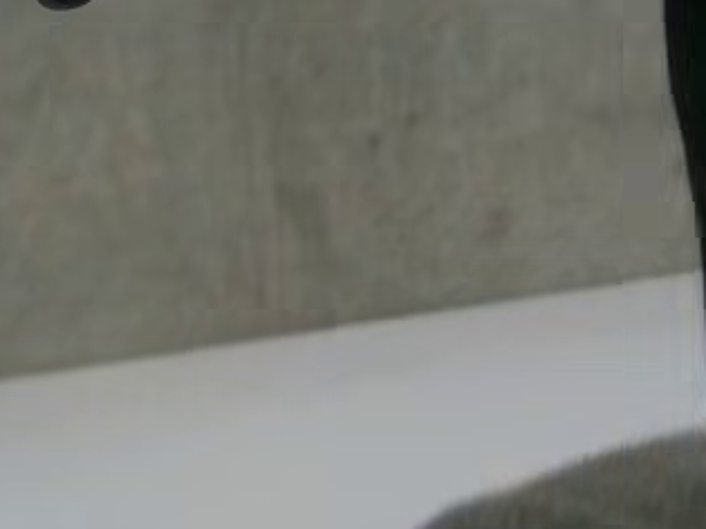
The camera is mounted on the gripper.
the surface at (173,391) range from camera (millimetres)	592
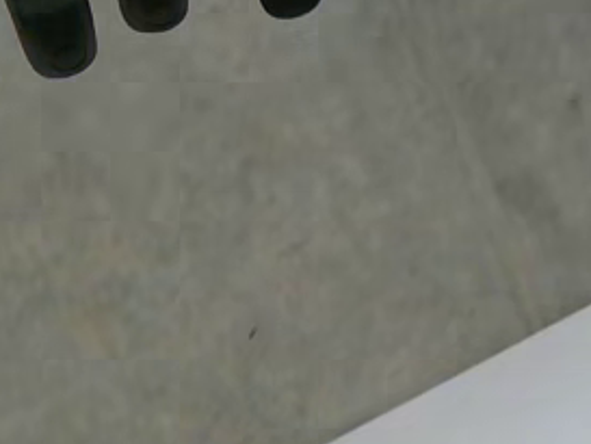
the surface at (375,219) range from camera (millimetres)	638
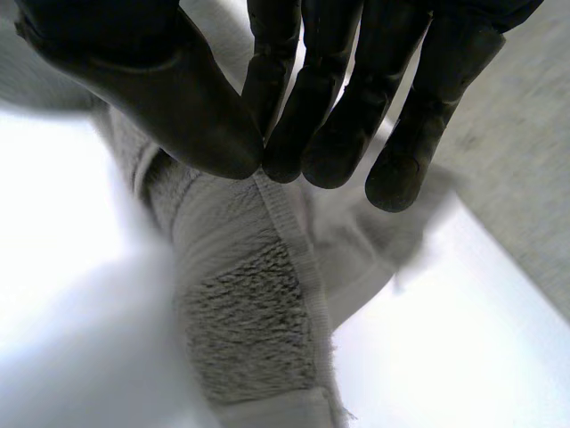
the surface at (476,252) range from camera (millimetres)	511
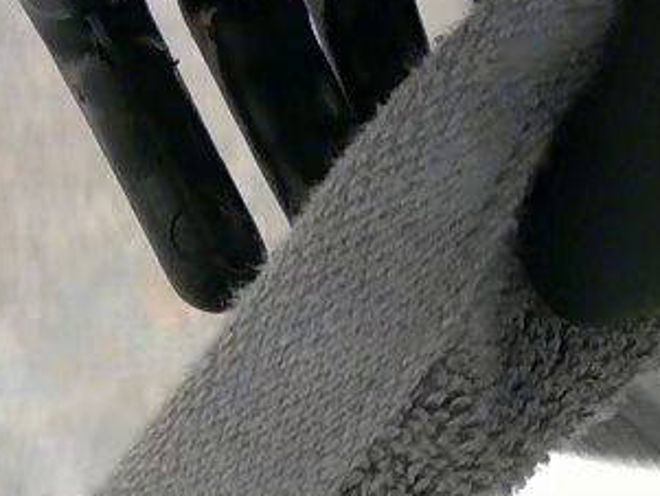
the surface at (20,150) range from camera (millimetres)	603
